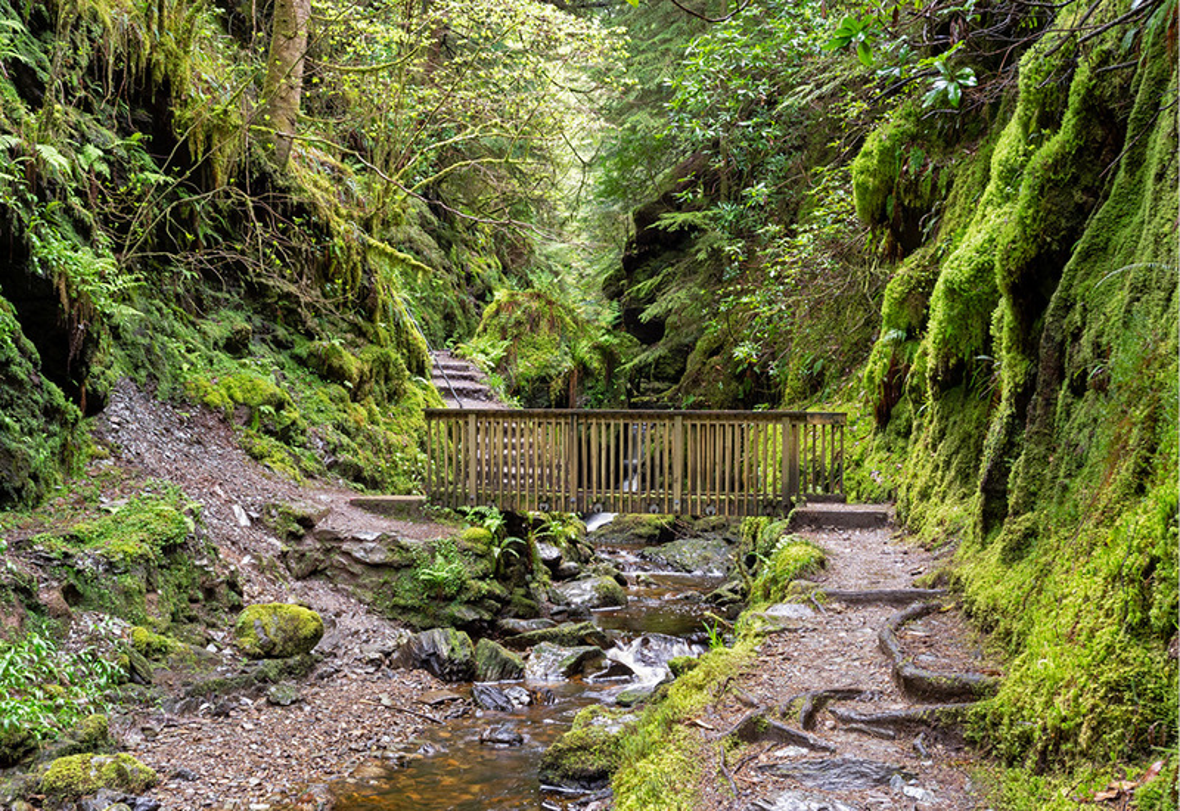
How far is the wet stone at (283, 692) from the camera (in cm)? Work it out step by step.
Edge pixels: (265, 694), (301, 694)
Physical span: about 32.7 cm
Apparent span = 301 - 265 = 36 px
Focal length: about 780 px
Distance = focal length * physical span / apparent span = 780 * 32.7 / 36 = 708.5 cm
